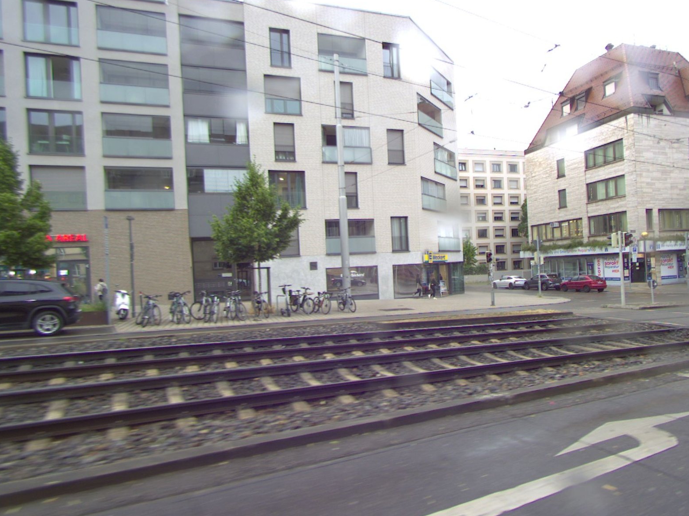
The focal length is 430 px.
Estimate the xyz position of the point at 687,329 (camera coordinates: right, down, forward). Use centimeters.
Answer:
(927, 187, 1113)

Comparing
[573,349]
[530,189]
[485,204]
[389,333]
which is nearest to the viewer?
[573,349]

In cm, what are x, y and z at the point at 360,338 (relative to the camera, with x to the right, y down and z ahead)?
(39, 189, 1052)

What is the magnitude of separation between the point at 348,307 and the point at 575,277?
25861mm

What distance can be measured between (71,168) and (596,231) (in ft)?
138

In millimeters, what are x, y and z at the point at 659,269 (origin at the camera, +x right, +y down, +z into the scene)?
(28276, 993, 37223)

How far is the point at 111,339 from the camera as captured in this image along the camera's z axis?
9.87m

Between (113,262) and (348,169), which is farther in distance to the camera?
(348,169)

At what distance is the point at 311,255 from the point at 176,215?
811 cm

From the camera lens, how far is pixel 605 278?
39.7 metres

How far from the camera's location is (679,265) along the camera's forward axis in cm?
3720

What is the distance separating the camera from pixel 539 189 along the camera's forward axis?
4759 cm

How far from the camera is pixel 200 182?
92.6ft

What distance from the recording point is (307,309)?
62.2 ft

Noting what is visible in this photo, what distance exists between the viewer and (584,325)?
12.5 metres

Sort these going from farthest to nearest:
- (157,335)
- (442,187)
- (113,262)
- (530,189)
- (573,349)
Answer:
(530,189), (442,187), (113,262), (157,335), (573,349)

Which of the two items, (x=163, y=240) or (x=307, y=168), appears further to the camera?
(x=307, y=168)

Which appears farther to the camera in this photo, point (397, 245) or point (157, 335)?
point (397, 245)

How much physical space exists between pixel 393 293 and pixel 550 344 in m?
19.7

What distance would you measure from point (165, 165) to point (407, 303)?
619 inches

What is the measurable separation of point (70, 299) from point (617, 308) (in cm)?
1885

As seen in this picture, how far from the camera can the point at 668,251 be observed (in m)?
37.5

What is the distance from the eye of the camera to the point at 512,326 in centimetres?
1256
